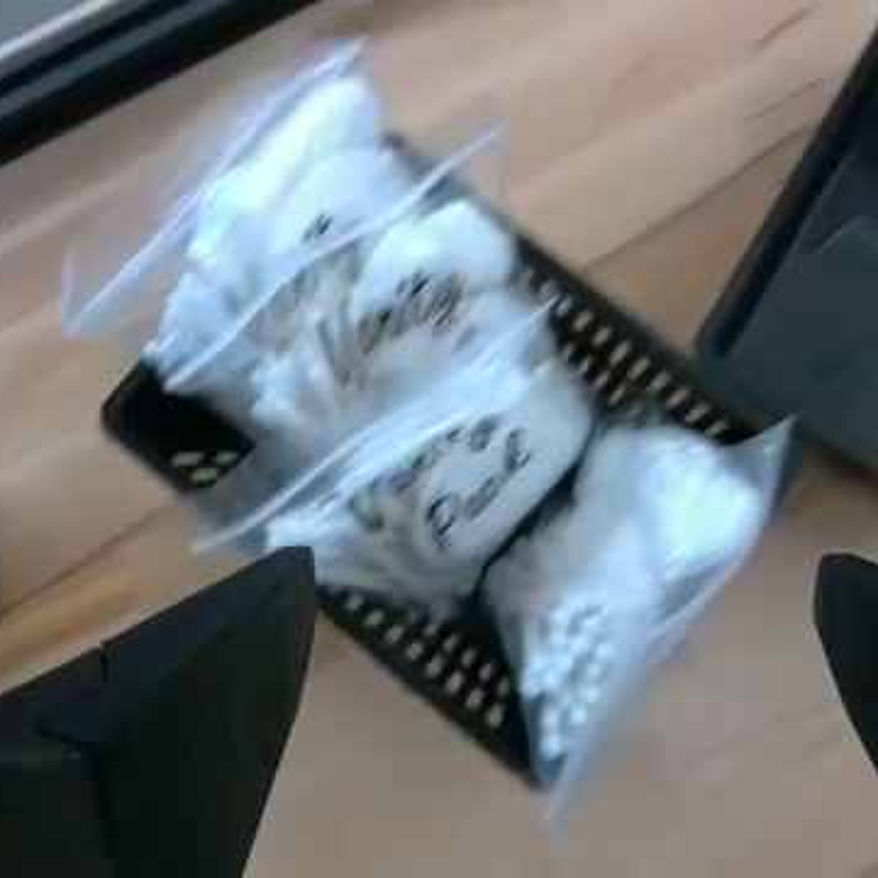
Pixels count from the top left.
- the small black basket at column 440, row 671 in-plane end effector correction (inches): 1.0 to the left, 2.9 down
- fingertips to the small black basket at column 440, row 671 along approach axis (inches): 3.2
